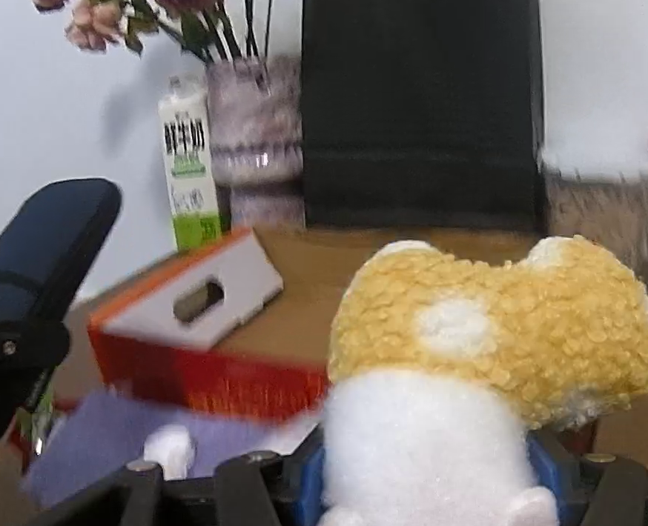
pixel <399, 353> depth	12 centimetres
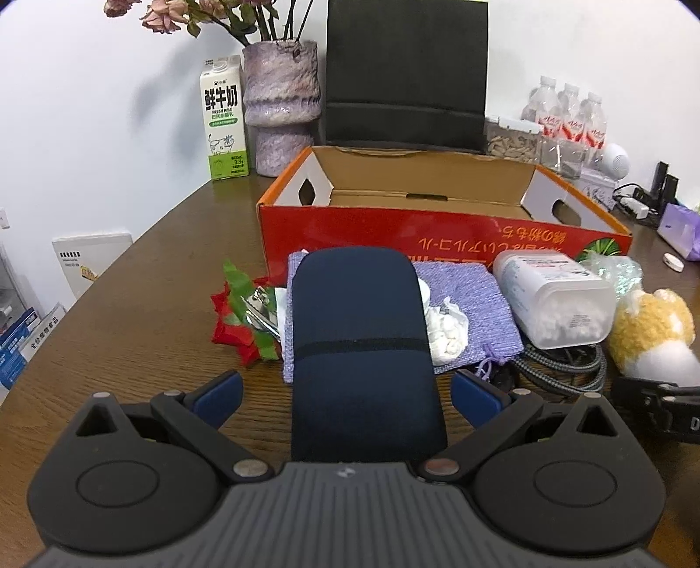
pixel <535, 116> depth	48 centimetres
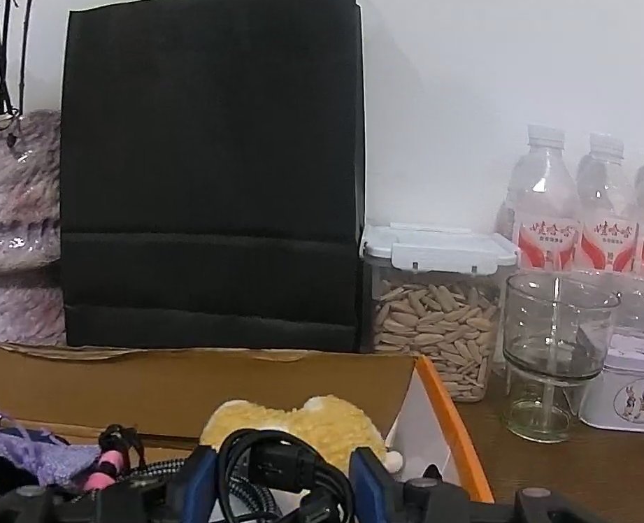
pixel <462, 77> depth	45 centimetres
